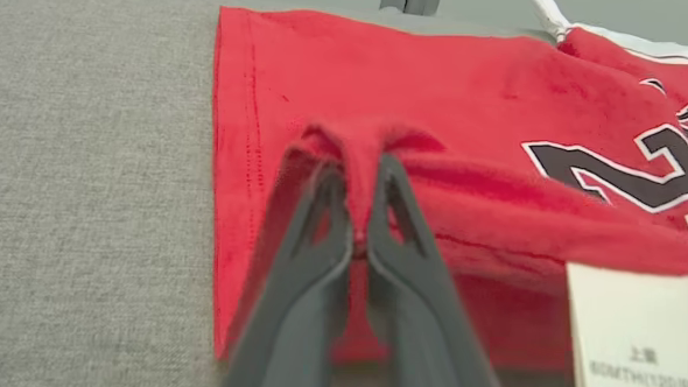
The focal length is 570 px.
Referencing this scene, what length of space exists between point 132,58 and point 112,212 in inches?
4.24

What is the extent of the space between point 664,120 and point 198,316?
0.807ft

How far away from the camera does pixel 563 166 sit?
0.832 feet

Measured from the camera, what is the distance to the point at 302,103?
0.852ft

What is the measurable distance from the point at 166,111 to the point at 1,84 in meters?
0.075

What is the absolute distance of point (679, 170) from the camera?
258 mm

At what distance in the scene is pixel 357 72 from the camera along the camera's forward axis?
296 millimetres

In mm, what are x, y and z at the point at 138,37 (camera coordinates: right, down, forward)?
(-109, -84, 293)

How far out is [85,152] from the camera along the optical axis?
0.727ft

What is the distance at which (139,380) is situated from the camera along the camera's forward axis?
0.164 meters

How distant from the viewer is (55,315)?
17.2 centimetres

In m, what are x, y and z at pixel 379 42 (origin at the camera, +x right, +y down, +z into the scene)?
(0.022, -0.087, 0.317)

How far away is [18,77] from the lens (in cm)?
25.1

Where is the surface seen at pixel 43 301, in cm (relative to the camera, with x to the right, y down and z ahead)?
(-9.2, 3.3, 17.5)

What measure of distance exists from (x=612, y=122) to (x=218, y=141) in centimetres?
19.6

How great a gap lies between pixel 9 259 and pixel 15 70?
115 mm

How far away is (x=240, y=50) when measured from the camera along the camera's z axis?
0.930 ft
